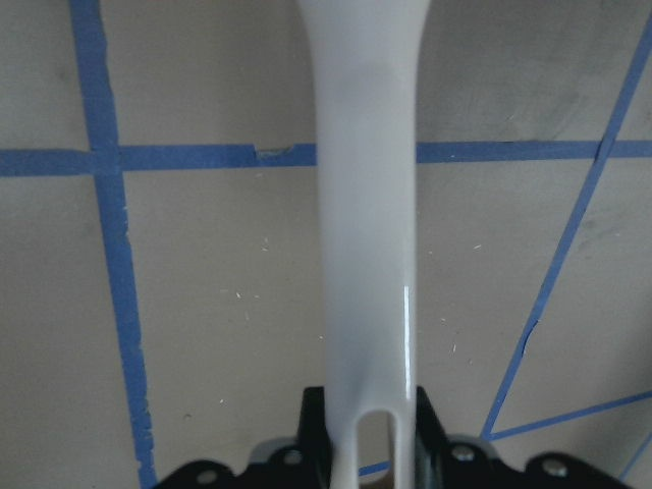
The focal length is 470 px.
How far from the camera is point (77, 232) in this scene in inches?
7.15

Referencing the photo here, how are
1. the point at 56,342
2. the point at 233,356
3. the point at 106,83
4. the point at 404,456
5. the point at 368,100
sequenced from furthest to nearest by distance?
the point at 233,356
the point at 56,342
the point at 106,83
the point at 404,456
the point at 368,100

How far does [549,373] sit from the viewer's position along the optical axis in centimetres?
35.4

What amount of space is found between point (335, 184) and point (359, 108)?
1.7 centimetres

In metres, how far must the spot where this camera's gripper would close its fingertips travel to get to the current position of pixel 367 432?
0.104

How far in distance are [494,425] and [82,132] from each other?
0.345 meters

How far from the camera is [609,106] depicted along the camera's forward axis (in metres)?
0.239

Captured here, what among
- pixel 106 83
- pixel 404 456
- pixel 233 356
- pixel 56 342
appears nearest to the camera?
pixel 404 456

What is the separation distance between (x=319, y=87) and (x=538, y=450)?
1.385 feet

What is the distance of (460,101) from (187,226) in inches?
5.12

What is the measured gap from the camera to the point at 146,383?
0.757 feet

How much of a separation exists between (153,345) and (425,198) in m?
0.147

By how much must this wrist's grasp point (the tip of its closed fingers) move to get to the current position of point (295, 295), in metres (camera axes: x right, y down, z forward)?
(-0.028, -0.033, 0.074)

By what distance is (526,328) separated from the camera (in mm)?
314

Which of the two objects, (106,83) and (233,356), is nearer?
(106,83)

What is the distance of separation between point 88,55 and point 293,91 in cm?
7.1

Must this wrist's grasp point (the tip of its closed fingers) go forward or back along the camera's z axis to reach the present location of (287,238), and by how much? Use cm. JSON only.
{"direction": "forward", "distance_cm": 5.5}

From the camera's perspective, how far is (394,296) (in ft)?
0.356

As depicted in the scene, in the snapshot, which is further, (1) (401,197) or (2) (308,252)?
(2) (308,252)

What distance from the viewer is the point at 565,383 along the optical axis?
370 millimetres

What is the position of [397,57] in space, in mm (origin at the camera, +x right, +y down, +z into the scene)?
(15, -40, 100)

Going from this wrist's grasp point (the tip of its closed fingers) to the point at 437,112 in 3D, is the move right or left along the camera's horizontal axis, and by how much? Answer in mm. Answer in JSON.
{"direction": "right", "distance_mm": 36}

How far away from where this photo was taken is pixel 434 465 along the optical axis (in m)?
0.116

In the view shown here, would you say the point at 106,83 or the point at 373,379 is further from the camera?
the point at 106,83

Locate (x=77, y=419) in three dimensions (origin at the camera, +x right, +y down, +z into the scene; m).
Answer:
(-0.121, 0.084, 0.228)

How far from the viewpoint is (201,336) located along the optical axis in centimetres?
22.7

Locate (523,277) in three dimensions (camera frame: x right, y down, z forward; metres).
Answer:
(0.118, 0.019, 0.286)
